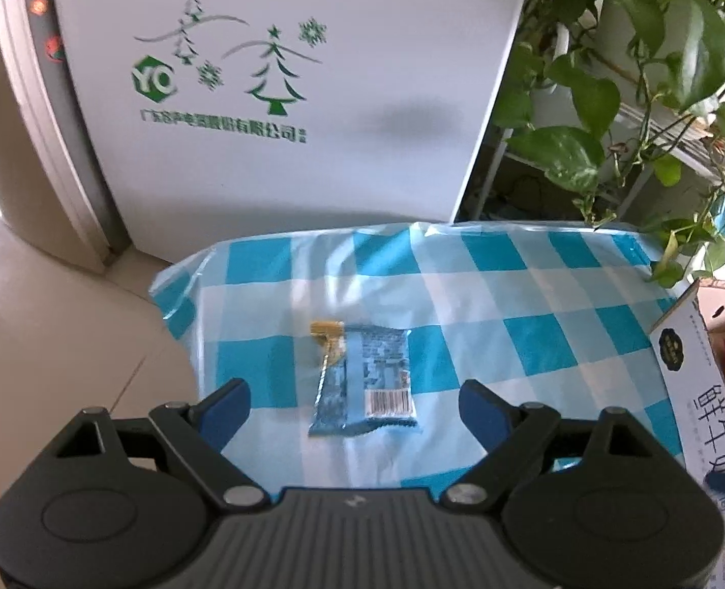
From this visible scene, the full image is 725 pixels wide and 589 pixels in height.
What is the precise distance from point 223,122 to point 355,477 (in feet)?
1.14

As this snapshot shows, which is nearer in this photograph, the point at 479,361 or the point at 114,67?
the point at 479,361

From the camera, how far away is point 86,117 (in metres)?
0.39

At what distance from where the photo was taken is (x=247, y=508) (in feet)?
0.18

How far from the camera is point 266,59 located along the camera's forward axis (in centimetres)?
27.7

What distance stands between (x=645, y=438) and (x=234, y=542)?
9.0cm

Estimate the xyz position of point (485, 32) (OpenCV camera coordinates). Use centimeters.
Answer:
(8.9, -18.7, 21.4)

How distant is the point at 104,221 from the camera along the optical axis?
1.882 ft

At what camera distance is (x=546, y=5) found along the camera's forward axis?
27.0cm

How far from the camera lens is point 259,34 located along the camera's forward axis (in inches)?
10.15

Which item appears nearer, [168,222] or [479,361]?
[479,361]

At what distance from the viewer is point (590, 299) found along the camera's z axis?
327mm

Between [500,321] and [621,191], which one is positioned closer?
[500,321]

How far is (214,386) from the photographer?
0.767 ft

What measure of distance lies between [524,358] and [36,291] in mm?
861

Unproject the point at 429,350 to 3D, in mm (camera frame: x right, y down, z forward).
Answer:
(49, 41, 270)

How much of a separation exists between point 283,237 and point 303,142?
3.75 inches

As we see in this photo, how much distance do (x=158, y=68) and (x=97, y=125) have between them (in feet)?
0.58

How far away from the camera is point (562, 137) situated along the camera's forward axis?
0.709 feet

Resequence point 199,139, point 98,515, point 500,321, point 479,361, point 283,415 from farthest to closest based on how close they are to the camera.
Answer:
point 199,139
point 500,321
point 479,361
point 283,415
point 98,515

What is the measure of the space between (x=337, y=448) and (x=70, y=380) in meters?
0.55

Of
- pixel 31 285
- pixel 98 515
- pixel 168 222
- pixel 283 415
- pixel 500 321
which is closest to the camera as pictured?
pixel 98 515

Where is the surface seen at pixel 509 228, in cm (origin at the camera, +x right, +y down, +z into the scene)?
(15.7, -7.0, 37.9)
